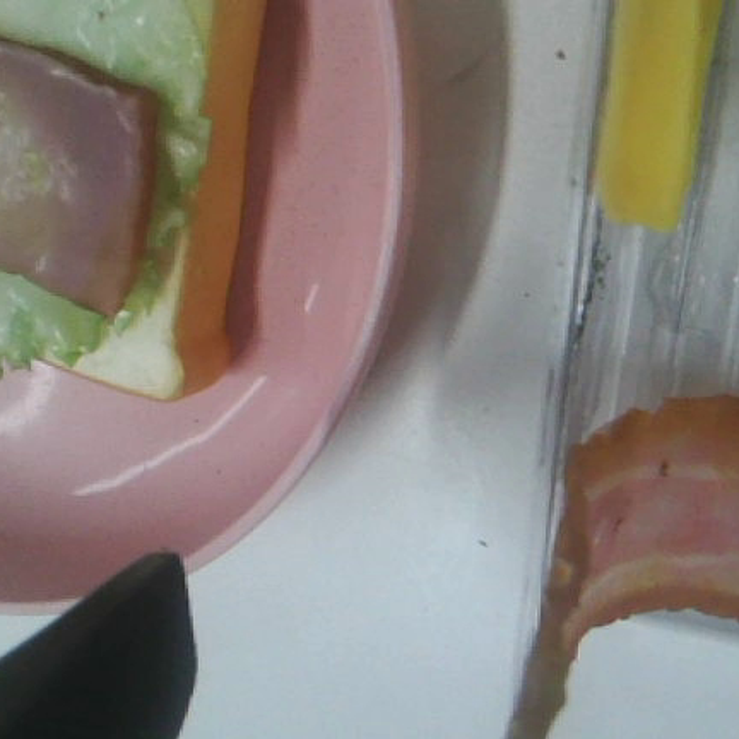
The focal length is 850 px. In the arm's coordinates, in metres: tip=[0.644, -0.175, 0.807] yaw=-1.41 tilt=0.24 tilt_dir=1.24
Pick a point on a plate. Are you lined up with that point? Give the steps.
Plate: pixel (59, 478)
Spot straight below the gripper: (531, 454)
Gap right in the image ~ -0.111 m
Gap up in the image ~ -0.013 m
Image right, in the arm's axes = (cos(yaw), sin(yaw)) = (cos(-1.41), sin(-1.41)) = (0.160, -0.987)
Image up, in the arm's axes = (-sin(yaw), cos(yaw)) = (0.987, 0.160)
Move = gap right * image right + gap up * image up = -0.111 * (0.160, -0.987) + (-0.013) * (0.987, 0.160) = (-0.031, 0.107) m
Goal = tip + move = (0.644, -0.175) + (-0.031, 0.107) = (0.613, -0.068) m
Length of the move = sqrt((-0.031)**2 + 0.107**2) = 0.111 m
Lined up (within 0.02 m)? 0.111 >= 0.02, so no
